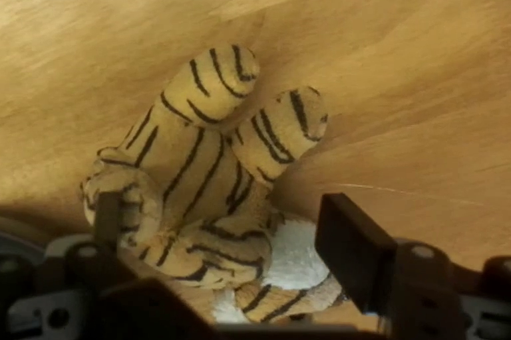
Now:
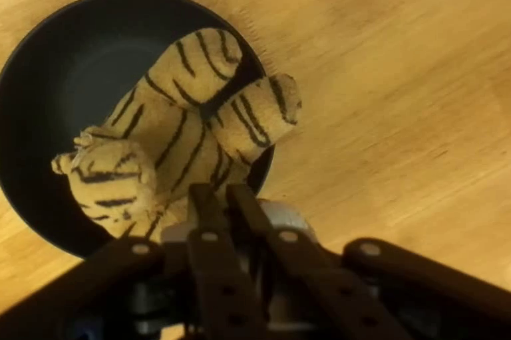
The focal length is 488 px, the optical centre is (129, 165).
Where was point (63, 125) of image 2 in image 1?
out of view
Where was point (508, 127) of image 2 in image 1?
out of view
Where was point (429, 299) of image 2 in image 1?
on the gripper
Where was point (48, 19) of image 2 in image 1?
out of view
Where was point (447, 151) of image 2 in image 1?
out of view
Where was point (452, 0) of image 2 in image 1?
hidden
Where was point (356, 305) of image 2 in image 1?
on the gripper
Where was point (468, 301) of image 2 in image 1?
on the gripper
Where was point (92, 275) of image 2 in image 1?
on the gripper
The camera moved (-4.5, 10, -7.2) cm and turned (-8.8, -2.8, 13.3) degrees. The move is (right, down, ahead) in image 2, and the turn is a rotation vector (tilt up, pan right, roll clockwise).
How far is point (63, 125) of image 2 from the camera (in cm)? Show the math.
Match in image 1: out of view, so can't triangulate
Estimated depth ≈ 34.8 cm
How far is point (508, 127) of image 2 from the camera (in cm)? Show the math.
Match in image 1: out of view, so can't triangulate
Estimated depth ≈ 35.9 cm
